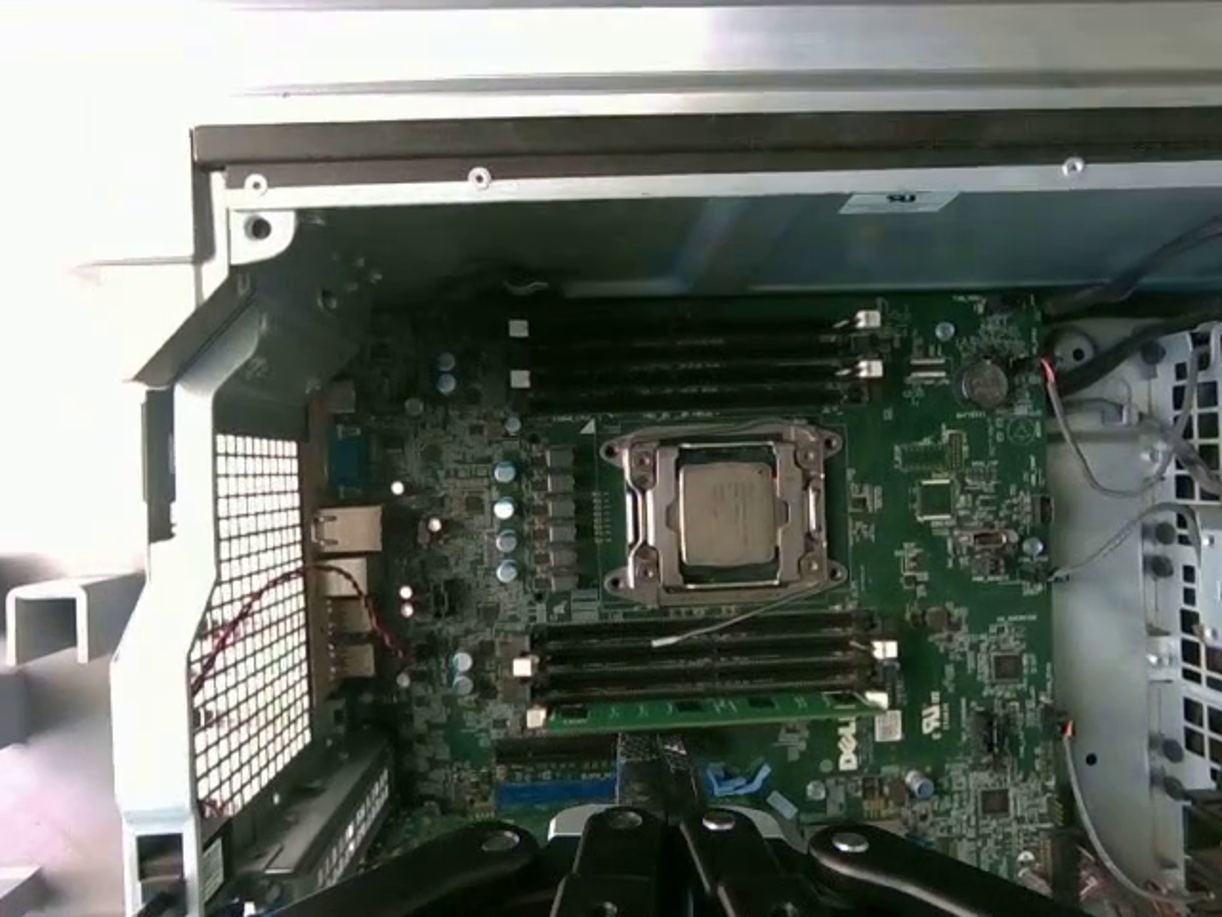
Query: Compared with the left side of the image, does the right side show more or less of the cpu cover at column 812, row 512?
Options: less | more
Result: more
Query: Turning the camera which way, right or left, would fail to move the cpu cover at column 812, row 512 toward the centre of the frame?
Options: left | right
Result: left
